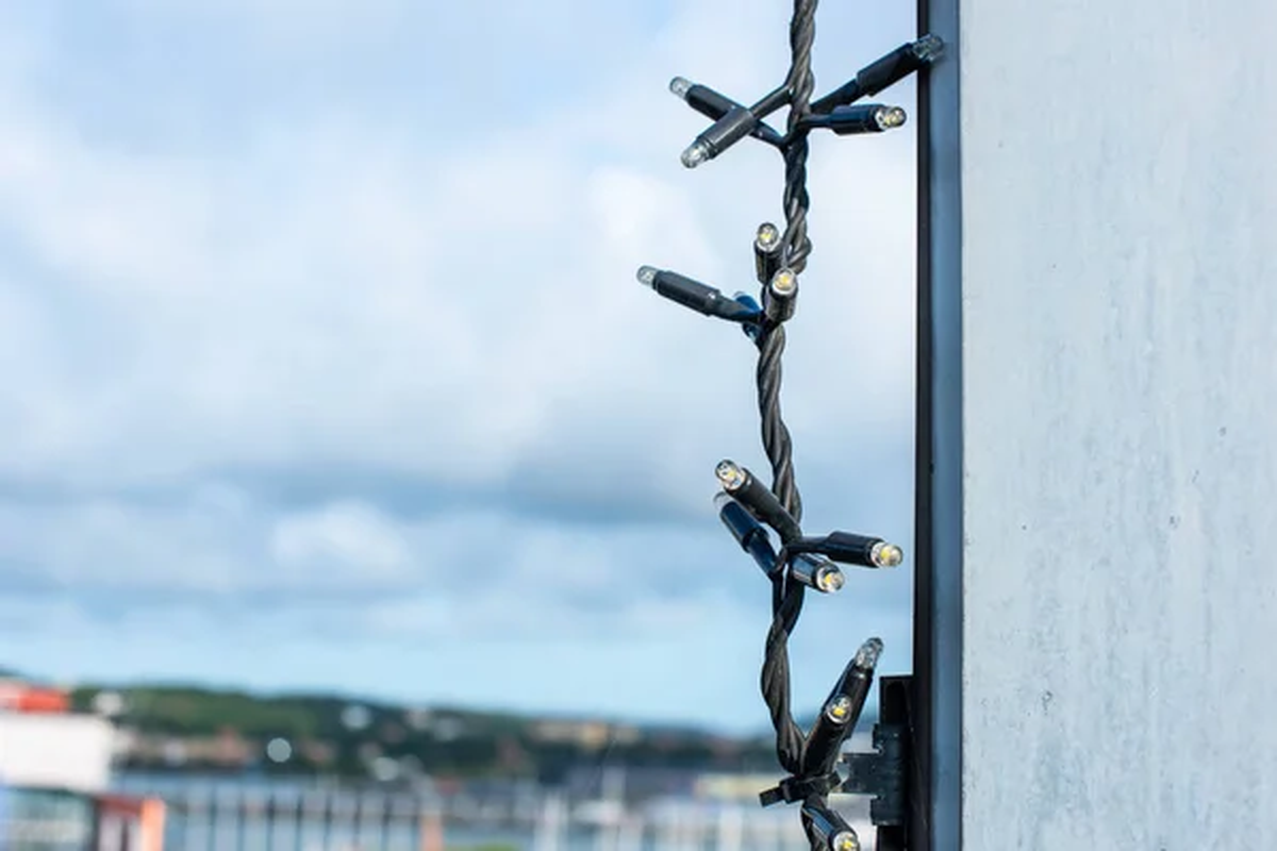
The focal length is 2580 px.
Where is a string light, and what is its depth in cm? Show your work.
Pixel: (694, 294)
Edges: (639, 273), (756, 320)
Apparent size = √((756 - 639)² + (320 - 273)²) = 126 px
Physical size ≈ 3.9 cm
Depth = focal length · physical size / apparent size = 2580 · 3.9 / 126 = 79.9 cm
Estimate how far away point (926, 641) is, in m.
0.79
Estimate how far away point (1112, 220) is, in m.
0.77
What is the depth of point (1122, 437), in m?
0.76
